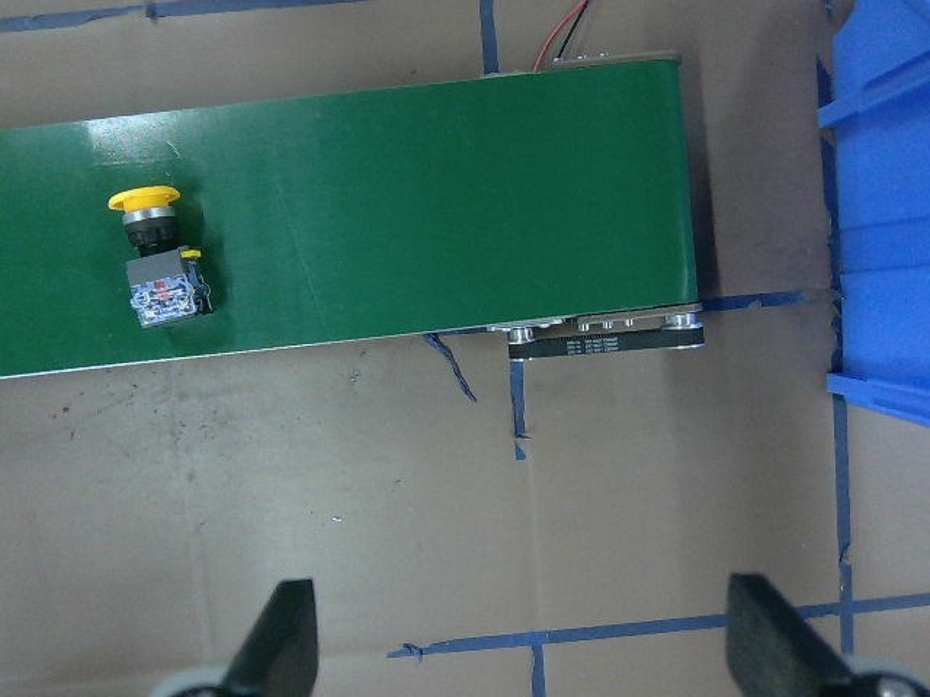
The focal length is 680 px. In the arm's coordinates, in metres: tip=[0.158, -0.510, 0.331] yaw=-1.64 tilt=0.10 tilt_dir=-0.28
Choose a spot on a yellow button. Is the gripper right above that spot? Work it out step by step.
Yellow button: pixel (146, 202)
Spot straight below the gripper: (476, 422)
Gap right in the image ≈ -0.195 m
Gap up in the image ≈ 0.145 m
Image right, in the arm's axes = (cos(yaw), sin(yaw)) = (cos(-1.64), sin(-1.64)) = (-0.069, -0.998)
Image up, in the arm's axes = (-sin(yaw), cos(yaw)) = (0.998, -0.069)
Move = gap right × image right + gap up × image up = -0.195 × (-0.069, -0.998) + 0.145 × (0.998, -0.069) = (0.158, 0.185) m
New position = tip + move = (0.158, -0.510) + (0.158, 0.185) = (0.316, -0.325) m
Distance to move = √(0.158² + 0.185²) = 0.243 m
Lined up (within 0.02 m)? 0.243 ≥ 0.02, so no
